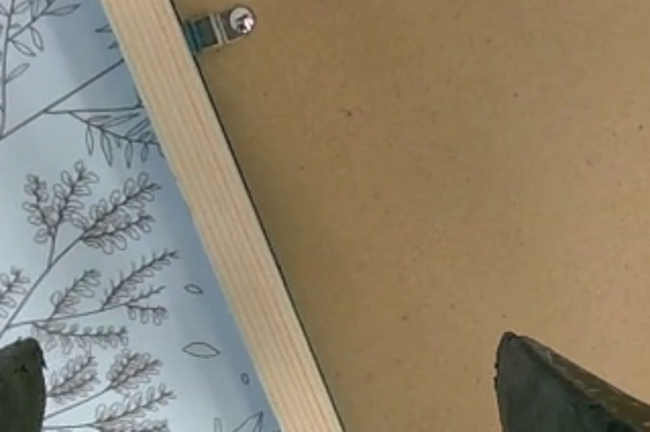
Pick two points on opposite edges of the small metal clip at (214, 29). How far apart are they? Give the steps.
Physical size ≈ 1.7 cm
Edges: (188, 37), (255, 18)
Size in pixels = sqrt((255 - 188)^2 + (37 - 18)^2) = 70 px
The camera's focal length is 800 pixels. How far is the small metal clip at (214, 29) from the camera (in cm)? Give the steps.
Distance from the camera = focal length * physical size / size in pixels = 800 * 1.7 / 70 = 19.4 cm
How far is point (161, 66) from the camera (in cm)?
18.6
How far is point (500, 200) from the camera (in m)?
0.208
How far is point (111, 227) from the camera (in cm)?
21.4
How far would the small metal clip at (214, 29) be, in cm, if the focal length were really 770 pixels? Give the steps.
Distance from the camera = focal length * physical size / size in pixels = 770 * 1.7 / 70 = 18.7 cm
